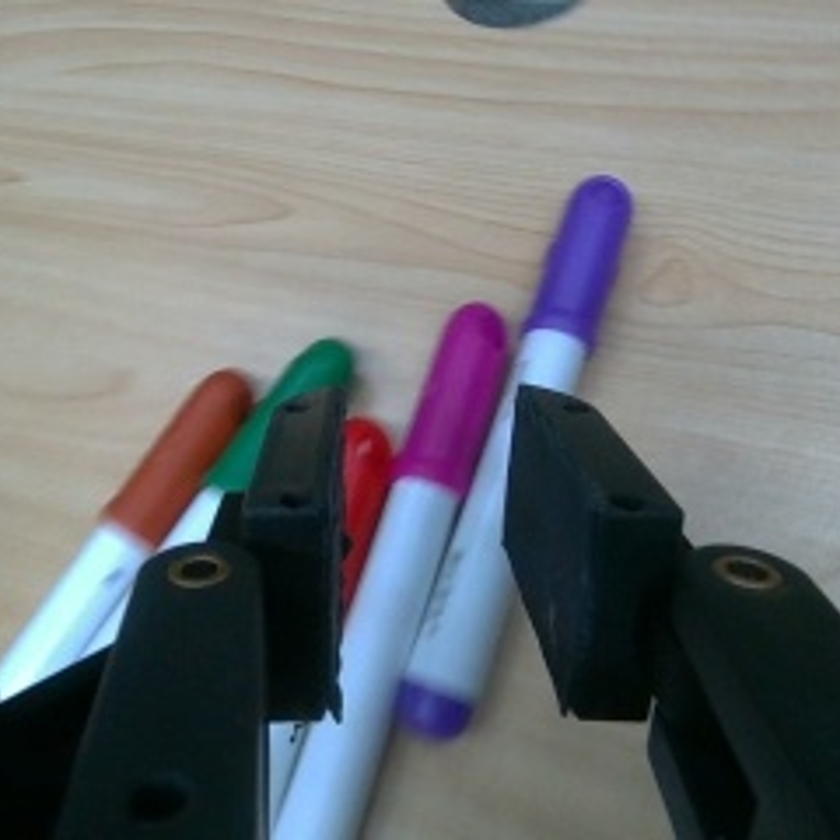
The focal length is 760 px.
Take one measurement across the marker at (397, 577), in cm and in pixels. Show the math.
Physical size ≈ 1.4 cm
Opposite edges: (365, 567), (428, 588)
Apparent size = √((428 - 365)² + (588 - 567)²) = 66 px
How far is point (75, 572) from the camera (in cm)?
17.2
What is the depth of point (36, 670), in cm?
16.5
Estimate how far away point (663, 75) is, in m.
0.211
